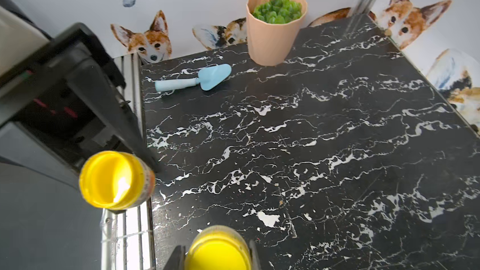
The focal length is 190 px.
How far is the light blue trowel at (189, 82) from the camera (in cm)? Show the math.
True size ≈ 18.5 cm
Opposite edges: (160, 91), (230, 72)
Apparent size = √((230 - 160)² + (91 - 72)²) = 73 px
Depth = focal length · true size / apparent size = 190 · 18.5 / 73 = 48.2 cm
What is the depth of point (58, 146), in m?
0.131
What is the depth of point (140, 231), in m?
0.369
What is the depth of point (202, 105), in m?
0.481
